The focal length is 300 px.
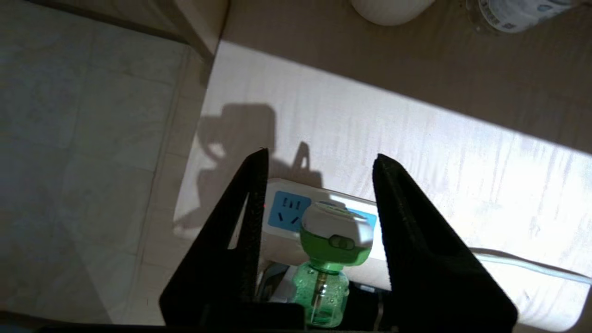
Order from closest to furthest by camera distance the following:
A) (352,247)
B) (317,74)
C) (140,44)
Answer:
(352,247)
(317,74)
(140,44)

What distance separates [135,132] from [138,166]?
117 mm

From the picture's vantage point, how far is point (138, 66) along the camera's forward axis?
0.99 metres

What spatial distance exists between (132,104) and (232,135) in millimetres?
881

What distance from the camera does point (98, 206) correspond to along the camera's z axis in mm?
1065

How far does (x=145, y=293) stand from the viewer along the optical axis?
109.6cm

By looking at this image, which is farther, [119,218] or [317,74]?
[119,218]

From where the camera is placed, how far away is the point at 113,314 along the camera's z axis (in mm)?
1104

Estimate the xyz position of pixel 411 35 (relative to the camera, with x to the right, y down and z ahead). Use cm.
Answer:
(11.6, -13.9, 30.7)

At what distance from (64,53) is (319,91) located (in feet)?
3.59

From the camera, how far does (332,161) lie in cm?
31.0

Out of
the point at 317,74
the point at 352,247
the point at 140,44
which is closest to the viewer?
the point at 352,247

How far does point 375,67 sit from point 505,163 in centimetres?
17.3

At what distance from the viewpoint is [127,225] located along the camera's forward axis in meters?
1.07

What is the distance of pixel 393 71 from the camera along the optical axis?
30.8 cm

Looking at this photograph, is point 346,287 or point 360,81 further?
point 360,81

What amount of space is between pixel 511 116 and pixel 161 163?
39.45 inches

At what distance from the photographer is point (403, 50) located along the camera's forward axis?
30.7cm

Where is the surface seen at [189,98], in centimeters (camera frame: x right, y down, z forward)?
(-35.8, -24.6, 100.8)

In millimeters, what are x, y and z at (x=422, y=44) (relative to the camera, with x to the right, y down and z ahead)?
(127, -130, 307)

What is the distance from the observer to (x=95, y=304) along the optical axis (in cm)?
110.2

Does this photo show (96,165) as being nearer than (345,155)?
No

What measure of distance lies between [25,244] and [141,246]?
0.42 metres
